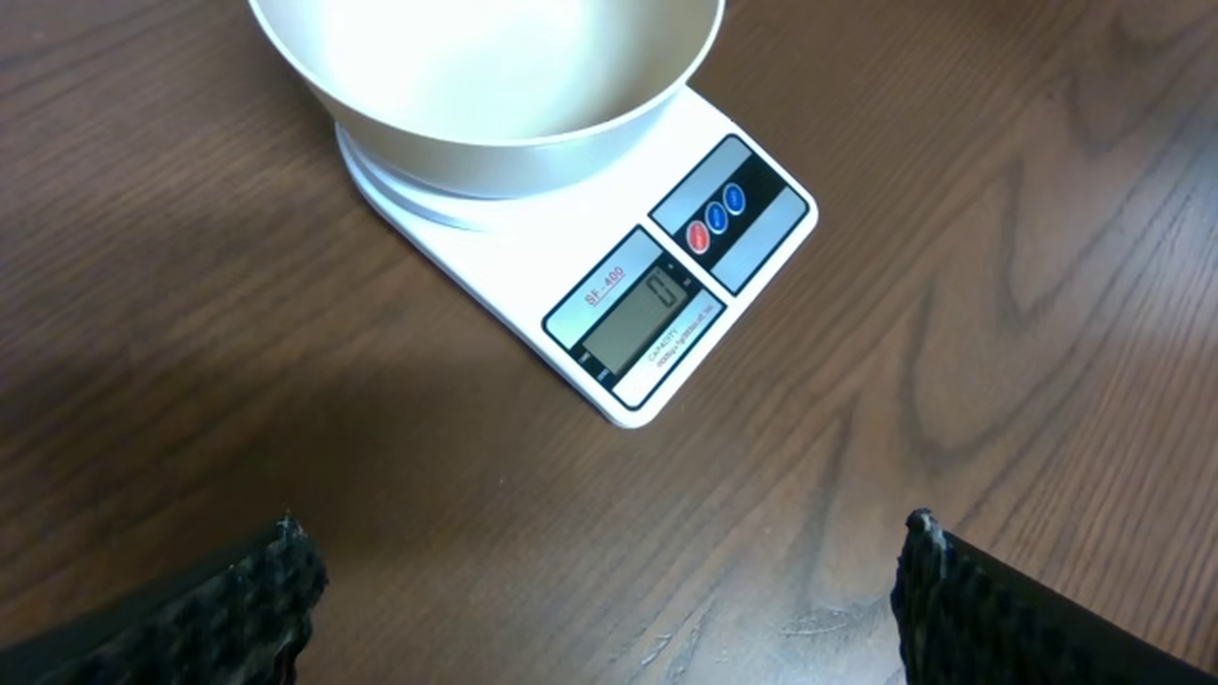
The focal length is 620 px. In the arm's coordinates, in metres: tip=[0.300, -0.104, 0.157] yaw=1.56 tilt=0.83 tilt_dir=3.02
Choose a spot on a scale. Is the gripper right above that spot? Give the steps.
Scale: pixel (619, 265)
Where the gripper would land: (562, 574)
Gap right in the picture ≈ 0.019 m
Gap up in the picture ≈ 0.128 m
Picture right, in the arm's axes = (cos(yaw), sin(yaw)) = (cos(1.56), sin(1.56)) = (0.011, 1.000)
Picture up, in the arm's axes = (-sin(yaw), cos(yaw)) = (-1.000, 0.011)
Move = gap right × picture right + gap up × picture up = 0.019 × (0.011, 1.000) + 0.128 × (-1.000, 0.011) = (-0.128, 0.020) m
New position = tip + move = (0.300, -0.104) + (-0.128, 0.020) = (0.172, -0.084) m
Length of the move = √((-0.128)² + 0.020²) = 0.130 m
Lined up (within 0.02 m)? 0.130 ≥ 0.02, so no
